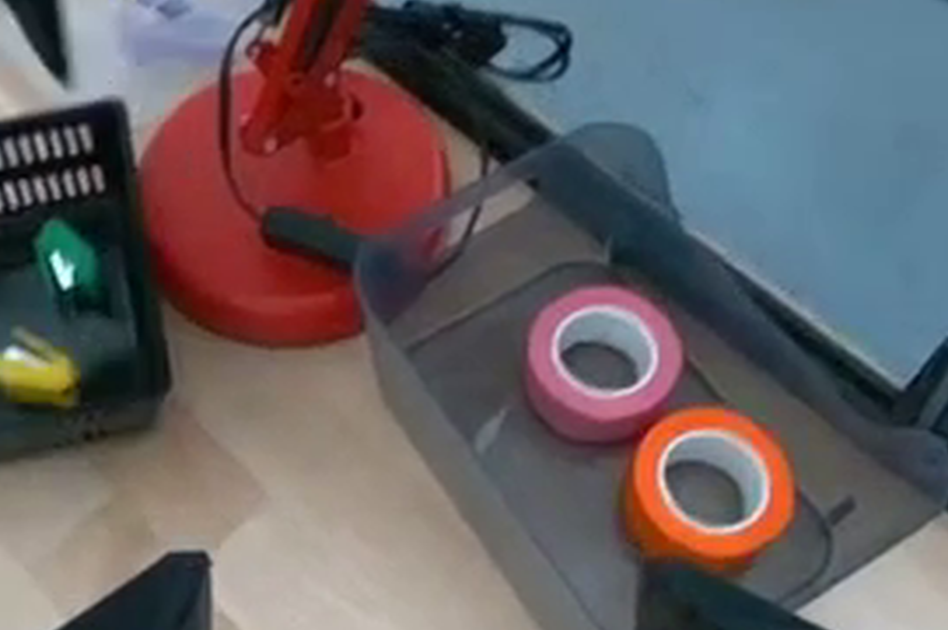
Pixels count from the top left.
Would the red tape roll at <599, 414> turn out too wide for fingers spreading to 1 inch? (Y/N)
Y
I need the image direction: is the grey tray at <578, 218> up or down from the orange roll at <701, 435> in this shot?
Up
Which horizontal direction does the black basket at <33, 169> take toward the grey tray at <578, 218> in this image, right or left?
Right
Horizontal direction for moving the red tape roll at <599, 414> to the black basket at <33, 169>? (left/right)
Left
